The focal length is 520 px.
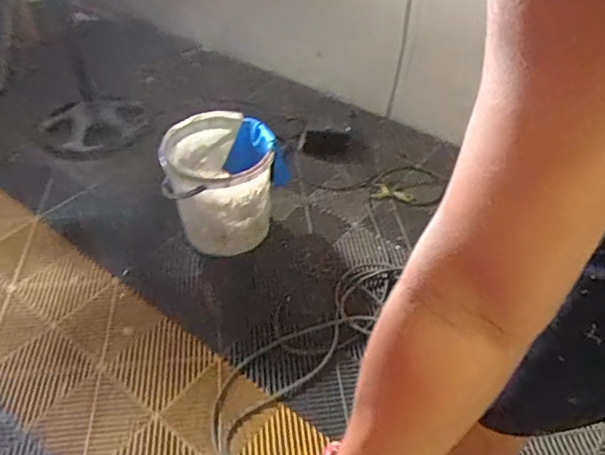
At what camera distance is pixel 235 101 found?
87.73 inches

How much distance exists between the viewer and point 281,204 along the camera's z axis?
5.338ft

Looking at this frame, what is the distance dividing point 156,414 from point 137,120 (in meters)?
1.147

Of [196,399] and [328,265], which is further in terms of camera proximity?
[328,265]

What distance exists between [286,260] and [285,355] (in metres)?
0.315

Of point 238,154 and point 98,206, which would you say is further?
point 98,206

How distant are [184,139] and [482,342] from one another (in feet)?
4.078

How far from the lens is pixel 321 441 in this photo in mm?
1129

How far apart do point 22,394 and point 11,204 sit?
2.448 feet

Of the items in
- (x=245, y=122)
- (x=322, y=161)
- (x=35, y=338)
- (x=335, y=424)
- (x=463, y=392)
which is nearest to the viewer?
(x=463, y=392)

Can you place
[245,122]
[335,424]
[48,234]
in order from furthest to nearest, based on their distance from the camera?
[48,234] → [245,122] → [335,424]

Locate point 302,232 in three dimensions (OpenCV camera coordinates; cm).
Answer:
(-0.1, 1.5, 158.0)

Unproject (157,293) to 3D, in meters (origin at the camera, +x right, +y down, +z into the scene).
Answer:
(-0.399, 0.183, 1.431)

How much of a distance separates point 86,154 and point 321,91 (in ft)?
3.204

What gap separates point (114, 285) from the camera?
1428 mm

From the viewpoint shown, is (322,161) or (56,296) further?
(322,161)

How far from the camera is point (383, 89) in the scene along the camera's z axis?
1.719m

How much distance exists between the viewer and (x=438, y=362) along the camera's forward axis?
351 millimetres

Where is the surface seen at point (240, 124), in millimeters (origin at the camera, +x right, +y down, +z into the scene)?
(-182, -299, 1515)

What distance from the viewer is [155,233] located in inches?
71.34

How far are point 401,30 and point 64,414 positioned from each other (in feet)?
4.562

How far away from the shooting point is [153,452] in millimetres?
1095

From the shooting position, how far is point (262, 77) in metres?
2.188
